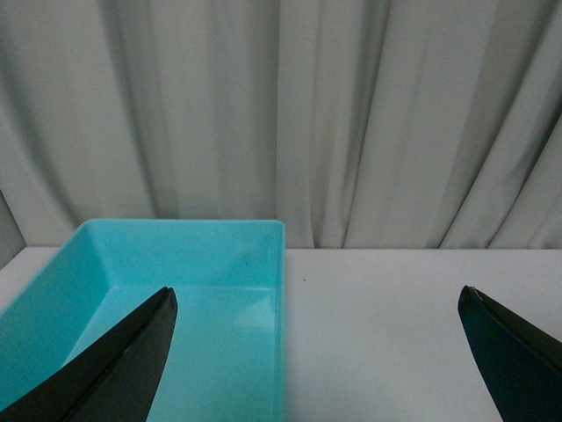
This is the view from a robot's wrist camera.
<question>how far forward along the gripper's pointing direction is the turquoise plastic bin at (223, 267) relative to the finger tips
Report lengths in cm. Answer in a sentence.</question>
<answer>Projected onto the approach axis, the distance from the fingertips to the turquoise plastic bin at (223, 267) comes to 28 centimetres.</answer>
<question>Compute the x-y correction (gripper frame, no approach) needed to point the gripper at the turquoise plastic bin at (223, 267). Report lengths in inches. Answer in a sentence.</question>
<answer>To line the gripper up with the turquoise plastic bin at (223, 267) in its own frame, it should move 3 inches to the left and 8 inches down.</answer>
